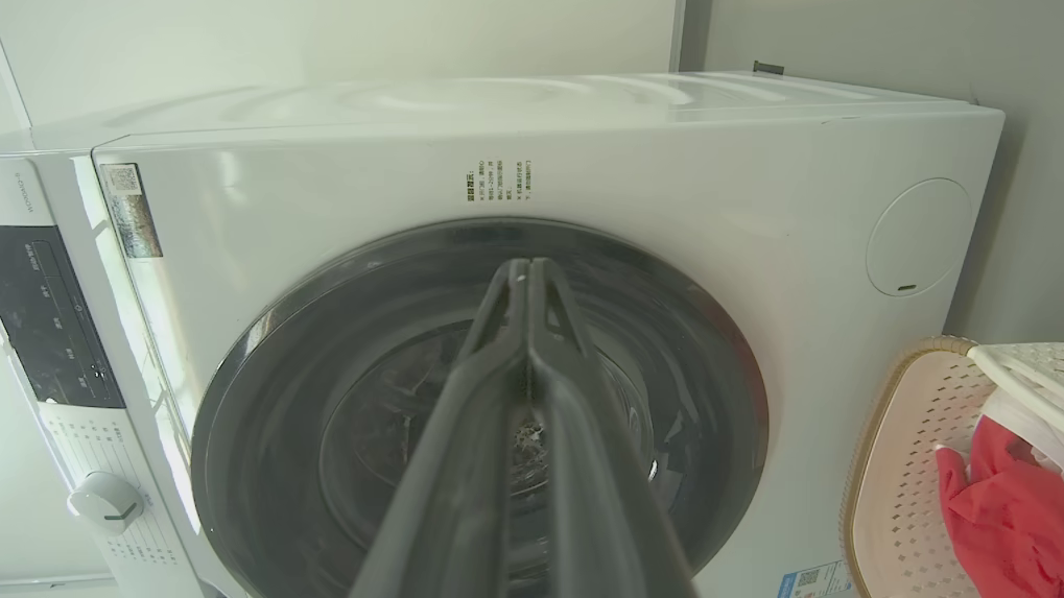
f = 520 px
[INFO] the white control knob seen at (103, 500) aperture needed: 5.7 centimetres
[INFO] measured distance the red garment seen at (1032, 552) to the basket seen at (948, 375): 13.5 centimetres
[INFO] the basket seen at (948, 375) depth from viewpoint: 40.9 centimetres
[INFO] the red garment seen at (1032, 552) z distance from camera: 36.1 centimetres
